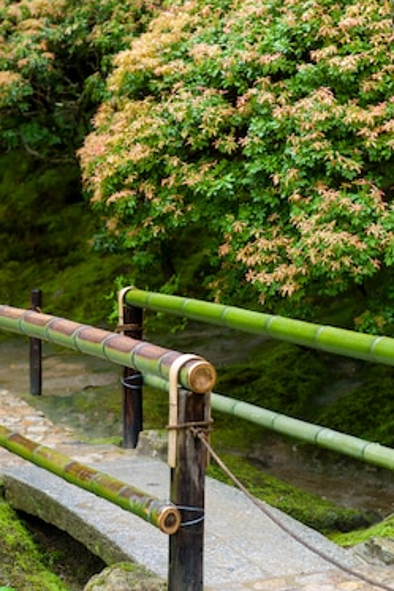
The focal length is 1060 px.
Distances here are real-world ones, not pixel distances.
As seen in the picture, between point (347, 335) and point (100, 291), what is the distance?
908 cm

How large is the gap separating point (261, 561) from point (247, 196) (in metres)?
3.89

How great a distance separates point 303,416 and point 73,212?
7073 millimetres

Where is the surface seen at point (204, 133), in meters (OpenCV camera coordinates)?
(0.06, -1.27, 8.31)

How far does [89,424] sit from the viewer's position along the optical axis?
947 cm

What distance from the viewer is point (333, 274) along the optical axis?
7.33m

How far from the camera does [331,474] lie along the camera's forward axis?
940cm

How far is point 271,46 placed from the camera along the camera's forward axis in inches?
324

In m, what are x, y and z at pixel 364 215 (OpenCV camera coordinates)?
(1.17, -0.56, 7.40)

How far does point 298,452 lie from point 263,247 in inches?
108

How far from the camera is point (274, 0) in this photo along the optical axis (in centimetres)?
852

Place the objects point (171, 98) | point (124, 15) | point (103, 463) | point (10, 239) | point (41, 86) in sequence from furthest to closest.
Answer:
1. point (10, 239)
2. point (41, 86)
3. point (124, 15)
4. point (171, 98)
5. point (103, 463)

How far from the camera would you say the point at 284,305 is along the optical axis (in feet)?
28.8

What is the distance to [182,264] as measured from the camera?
44.1ft

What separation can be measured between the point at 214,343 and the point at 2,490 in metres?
6.39

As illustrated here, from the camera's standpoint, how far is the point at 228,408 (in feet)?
19.2

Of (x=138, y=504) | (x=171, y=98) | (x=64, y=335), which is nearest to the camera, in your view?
(x=138, y=504)

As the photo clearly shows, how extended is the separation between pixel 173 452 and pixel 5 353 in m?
9.22

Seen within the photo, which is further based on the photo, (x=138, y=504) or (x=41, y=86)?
(x=41, y=86)

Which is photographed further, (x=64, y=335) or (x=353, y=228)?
(x=353, y=228)

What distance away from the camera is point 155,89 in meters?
9.06

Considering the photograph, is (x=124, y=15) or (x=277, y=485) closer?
(x=277, y=485)

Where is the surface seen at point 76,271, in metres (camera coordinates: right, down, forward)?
(-1.70, -0.35, 15.00)
